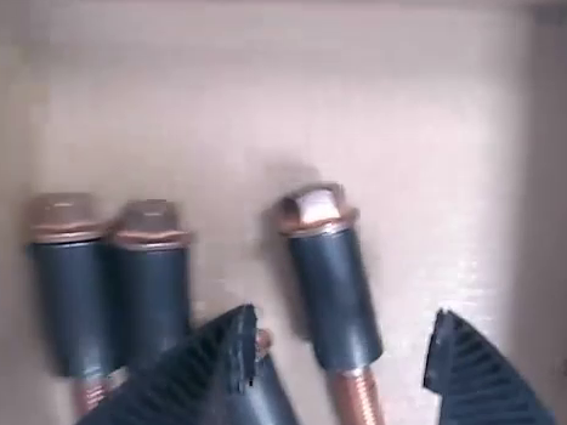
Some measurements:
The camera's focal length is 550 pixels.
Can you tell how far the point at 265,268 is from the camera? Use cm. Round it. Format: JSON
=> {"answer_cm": 15}
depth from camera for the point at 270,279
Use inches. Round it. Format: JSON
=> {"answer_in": 6}
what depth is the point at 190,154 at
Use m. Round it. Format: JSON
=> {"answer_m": 0.14}
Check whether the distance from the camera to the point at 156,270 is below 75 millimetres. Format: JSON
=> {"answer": false}
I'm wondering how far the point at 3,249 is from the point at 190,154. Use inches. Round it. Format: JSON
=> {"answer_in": 2}
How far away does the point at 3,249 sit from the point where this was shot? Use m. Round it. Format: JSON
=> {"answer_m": 0.13}
